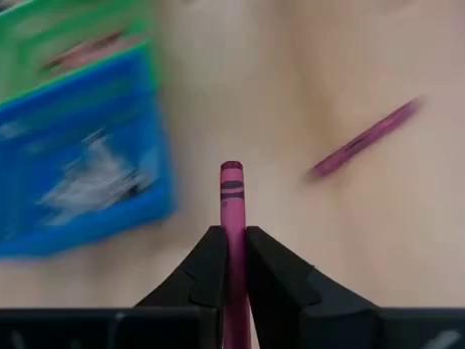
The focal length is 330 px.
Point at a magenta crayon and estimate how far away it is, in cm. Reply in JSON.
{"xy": [398, 117], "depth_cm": 21.7}
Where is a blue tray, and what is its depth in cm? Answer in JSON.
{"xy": [16, 147], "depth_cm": 25.7}
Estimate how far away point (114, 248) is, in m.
0.229
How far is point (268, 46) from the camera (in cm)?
27.3
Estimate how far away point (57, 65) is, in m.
0.319
